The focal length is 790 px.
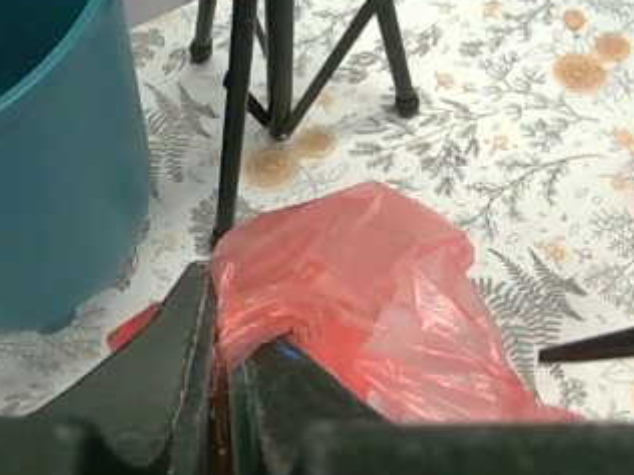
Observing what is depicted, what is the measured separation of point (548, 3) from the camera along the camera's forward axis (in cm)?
68.2

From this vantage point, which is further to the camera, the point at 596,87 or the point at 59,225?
the point at 596,87

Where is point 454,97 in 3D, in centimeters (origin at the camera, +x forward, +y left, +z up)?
(63.5, -10.8, 11.2)

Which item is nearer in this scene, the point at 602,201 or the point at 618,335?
the point at 618,335

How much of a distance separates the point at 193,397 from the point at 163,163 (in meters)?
0.530

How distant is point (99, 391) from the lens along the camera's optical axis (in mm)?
85

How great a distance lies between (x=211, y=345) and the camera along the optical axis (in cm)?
10.6

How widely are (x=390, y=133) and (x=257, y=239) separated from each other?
0.497 metres

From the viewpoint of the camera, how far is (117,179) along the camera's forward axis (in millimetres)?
451

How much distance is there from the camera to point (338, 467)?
0.041m

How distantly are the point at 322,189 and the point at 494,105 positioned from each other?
15.7cm

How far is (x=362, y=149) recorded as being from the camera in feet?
2.005

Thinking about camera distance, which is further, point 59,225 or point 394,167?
point 394,167

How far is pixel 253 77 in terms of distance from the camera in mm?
637

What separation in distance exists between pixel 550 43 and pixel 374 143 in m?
0.179

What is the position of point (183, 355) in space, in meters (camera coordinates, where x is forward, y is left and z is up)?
(0.099, 0.017, -0.015)

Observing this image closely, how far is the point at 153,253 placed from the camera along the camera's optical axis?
567 mm

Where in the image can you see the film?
[390, 299]
